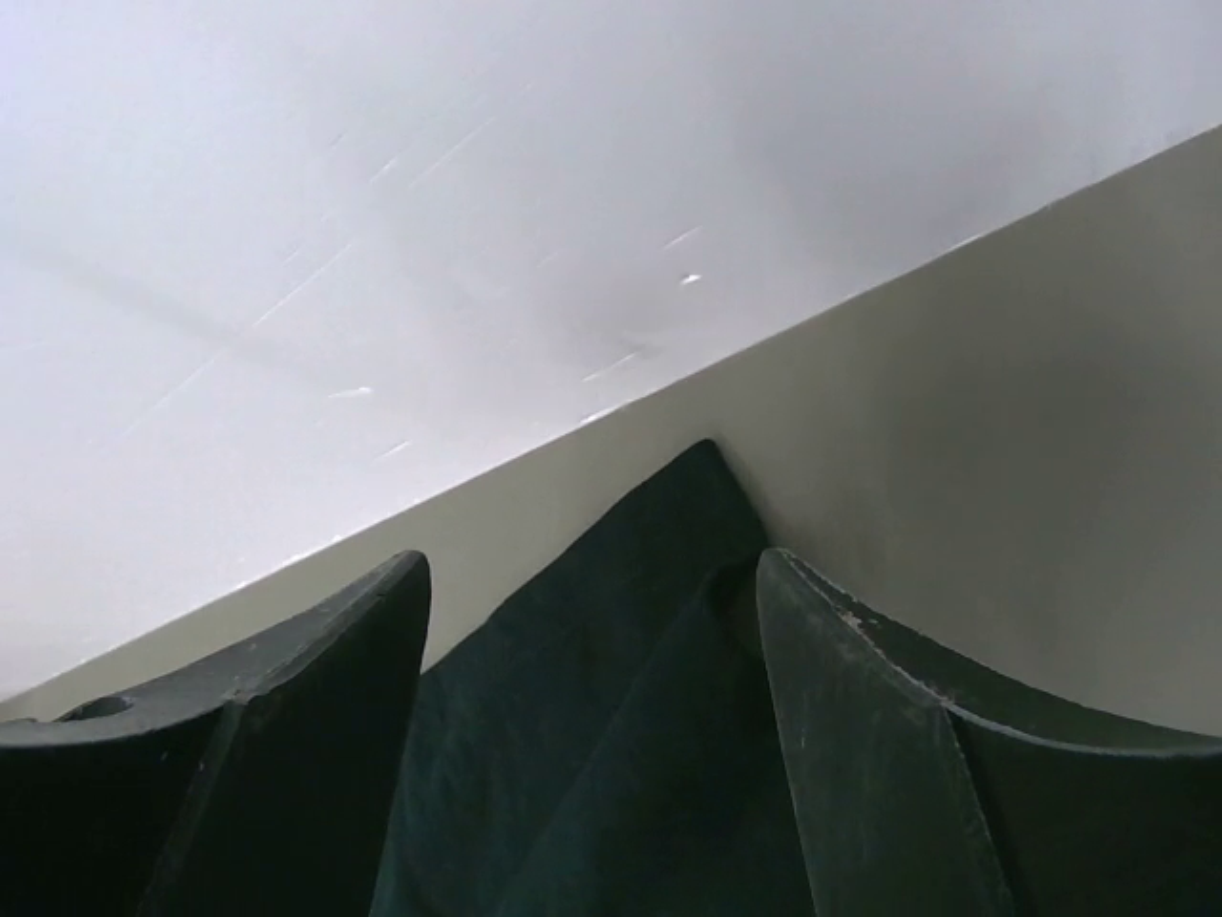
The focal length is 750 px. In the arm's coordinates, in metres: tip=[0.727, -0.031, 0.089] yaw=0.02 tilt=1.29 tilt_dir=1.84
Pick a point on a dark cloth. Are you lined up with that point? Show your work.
Dark cloth: pixel (596, 772)
Where the gripper would land if lowered straight down: (710, 593)
Gap right in the picture: about -0.037 m
Gap up in the picture: about -0.041 m
Picture right, in the arm's axes = (cos(yaw), sin(yaw)) = (cos(0.02), sin(0.02)) = (1.000, 0.020)
Picture up, in the arm's axes = (-sin(yaw), cos(yaw)) = (-0.020, 1.000)
Move = gap right * picture right + gap up * picture up = -0.037 * (1.000, 0.020) + (-0.041) * (-0.020, 1.000) = (-0.036, -0.042) m
Goal = tip + move = (0.727, -0.031) + (-0.036, -0.042) = (0.691, -0.073) m
Distance to move = sqrt((-0.036)^2 + (-0.042)^2) = 0.055 m
Lined up (within 0.02 m)? 0.055 >= 0.02, so no
